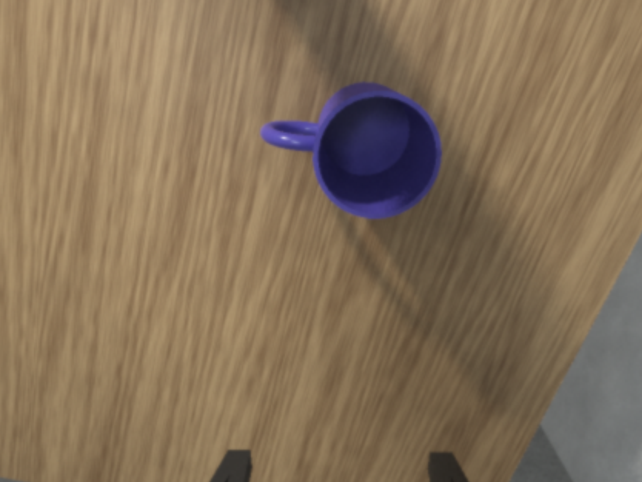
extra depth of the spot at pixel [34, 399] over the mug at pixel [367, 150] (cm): 9.9
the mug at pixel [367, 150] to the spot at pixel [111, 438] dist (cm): 38.1
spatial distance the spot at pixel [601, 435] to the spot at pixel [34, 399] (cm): 74.7
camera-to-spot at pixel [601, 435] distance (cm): 70.2
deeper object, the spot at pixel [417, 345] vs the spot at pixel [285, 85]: spot at pixel [417, 345]
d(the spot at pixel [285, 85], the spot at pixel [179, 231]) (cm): 15.1
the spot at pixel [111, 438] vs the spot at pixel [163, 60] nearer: spot at pixel [163, 60]
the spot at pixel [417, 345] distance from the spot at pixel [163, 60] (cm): 32.3
